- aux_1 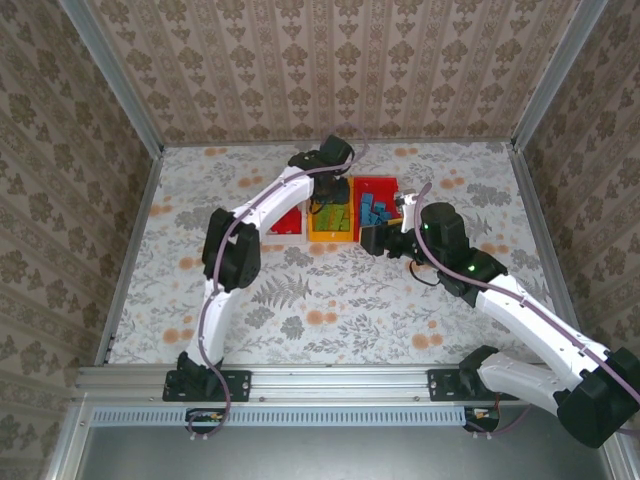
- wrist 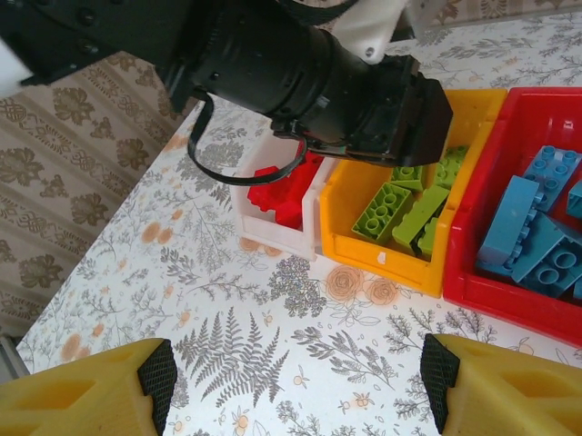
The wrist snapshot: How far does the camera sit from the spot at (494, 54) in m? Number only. 0.427
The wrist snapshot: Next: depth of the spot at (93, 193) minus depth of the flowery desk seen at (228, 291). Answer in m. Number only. 0.266
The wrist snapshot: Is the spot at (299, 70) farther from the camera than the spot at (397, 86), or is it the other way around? spot at (397, 86)
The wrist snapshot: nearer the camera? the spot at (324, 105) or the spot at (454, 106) spot at (324, 105)
